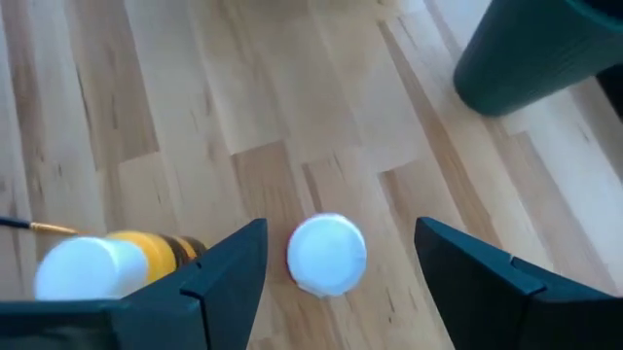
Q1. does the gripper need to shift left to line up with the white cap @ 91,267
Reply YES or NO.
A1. YES

